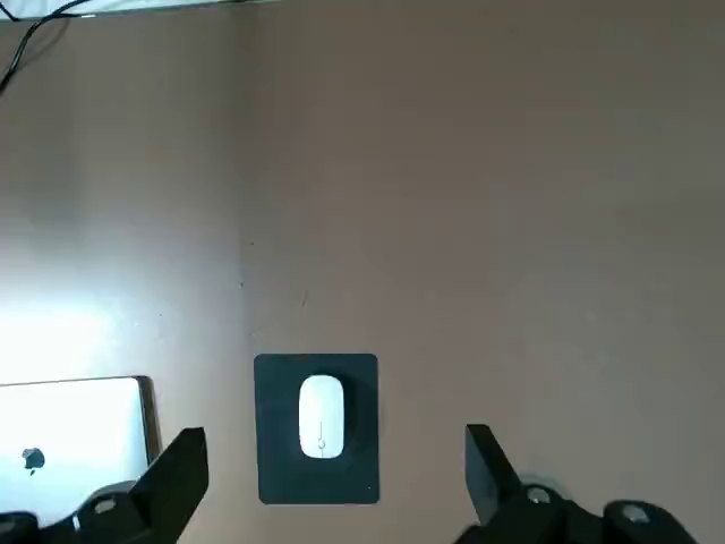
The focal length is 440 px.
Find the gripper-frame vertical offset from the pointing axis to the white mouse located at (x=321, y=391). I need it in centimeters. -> You'd move 14.2 cm down.
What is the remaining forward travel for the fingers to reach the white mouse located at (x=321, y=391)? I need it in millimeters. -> About 392 mm, forward only.
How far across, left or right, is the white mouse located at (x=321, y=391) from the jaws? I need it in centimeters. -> Around 4.8 cm to the left.
